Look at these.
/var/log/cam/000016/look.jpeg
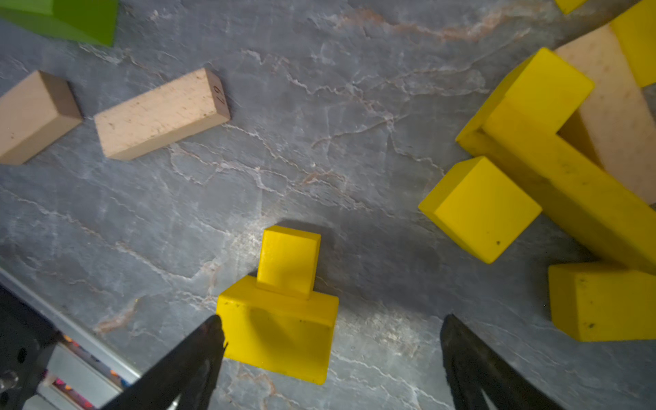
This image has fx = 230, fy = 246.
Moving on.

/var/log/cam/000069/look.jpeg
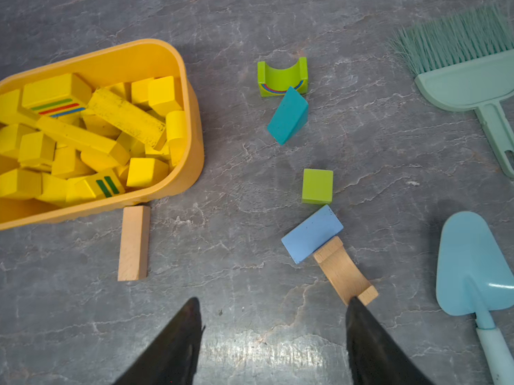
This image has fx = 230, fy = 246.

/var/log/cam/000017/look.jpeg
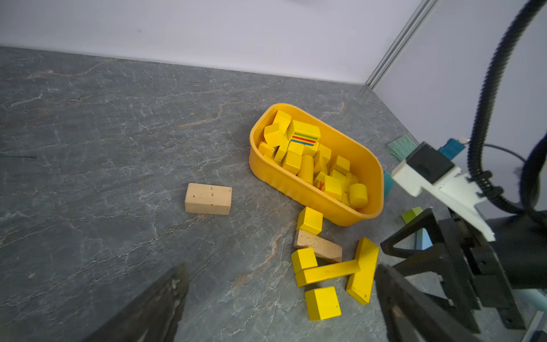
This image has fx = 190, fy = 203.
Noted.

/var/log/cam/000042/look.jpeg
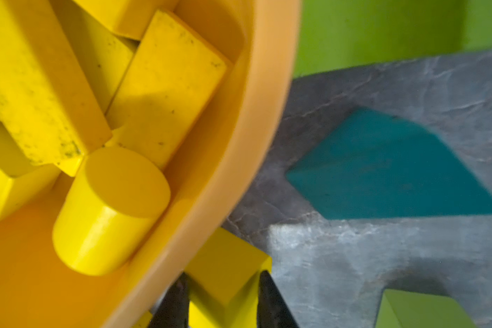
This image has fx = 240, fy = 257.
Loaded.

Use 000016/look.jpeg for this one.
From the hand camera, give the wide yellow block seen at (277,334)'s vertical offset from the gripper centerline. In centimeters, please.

1.4 down

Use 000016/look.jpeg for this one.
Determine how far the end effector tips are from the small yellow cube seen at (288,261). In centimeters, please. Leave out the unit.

3.9

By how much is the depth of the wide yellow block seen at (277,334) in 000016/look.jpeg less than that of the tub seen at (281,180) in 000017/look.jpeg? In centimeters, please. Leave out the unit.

19.9

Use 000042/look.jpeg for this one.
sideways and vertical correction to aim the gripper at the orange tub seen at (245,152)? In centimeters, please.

0.4 to the right / 7.1 up

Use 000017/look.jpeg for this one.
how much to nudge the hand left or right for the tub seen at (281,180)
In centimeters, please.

1.0 to the right

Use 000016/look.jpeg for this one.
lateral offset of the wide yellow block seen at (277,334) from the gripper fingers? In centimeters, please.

2.5 to the left

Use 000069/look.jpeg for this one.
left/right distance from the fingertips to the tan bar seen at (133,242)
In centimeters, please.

15.5 to the left

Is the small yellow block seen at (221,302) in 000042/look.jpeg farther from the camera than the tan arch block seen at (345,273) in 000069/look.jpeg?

no

